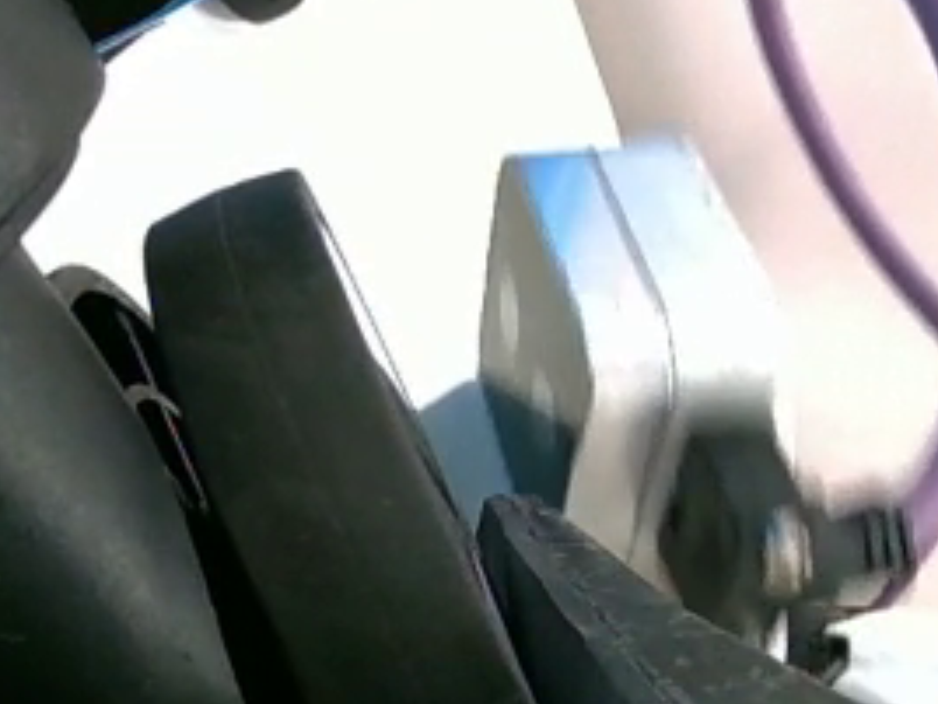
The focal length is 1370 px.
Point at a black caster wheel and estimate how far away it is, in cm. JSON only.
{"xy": [334, 530], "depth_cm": 9.8}
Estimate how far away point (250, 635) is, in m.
0.100
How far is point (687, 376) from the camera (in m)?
0.147
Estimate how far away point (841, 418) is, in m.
0.719
